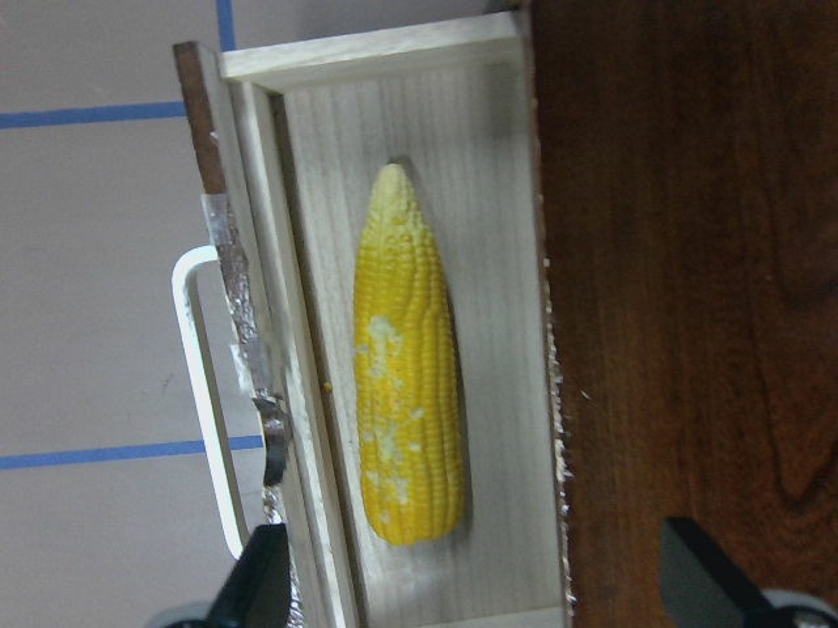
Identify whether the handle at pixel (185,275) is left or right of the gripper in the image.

left

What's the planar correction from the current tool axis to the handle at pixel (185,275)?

0.125 meters to the left, 0.062 meters up

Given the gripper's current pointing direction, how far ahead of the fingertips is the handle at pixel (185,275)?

0.131 meters

